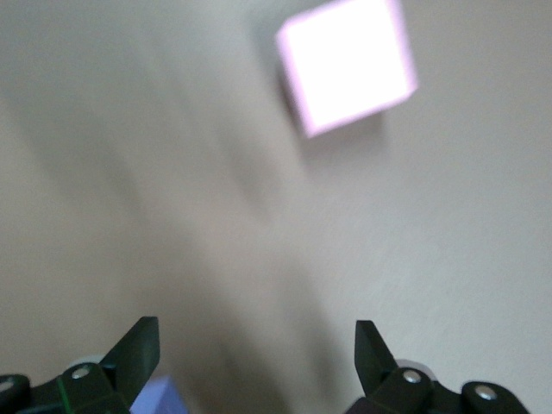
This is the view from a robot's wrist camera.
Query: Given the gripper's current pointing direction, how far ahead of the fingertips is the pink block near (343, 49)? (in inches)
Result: The pink block near (343, 49): 1.1 in.
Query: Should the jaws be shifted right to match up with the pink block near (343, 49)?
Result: Yes.
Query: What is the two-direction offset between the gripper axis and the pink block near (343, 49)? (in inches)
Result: Shift 1.8 in right and 5.8 in up.
